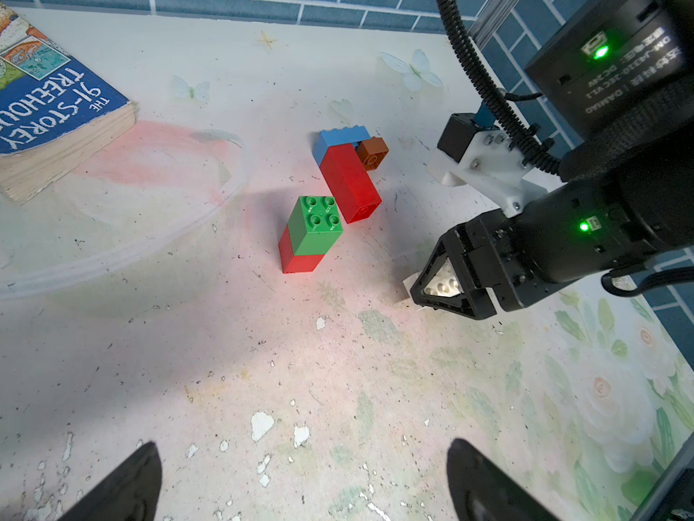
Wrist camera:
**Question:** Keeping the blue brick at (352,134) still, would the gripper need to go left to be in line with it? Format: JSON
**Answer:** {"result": false}

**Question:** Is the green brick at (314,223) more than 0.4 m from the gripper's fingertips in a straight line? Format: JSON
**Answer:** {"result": false}

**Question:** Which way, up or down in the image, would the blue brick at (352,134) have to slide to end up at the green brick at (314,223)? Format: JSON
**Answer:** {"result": "down"}

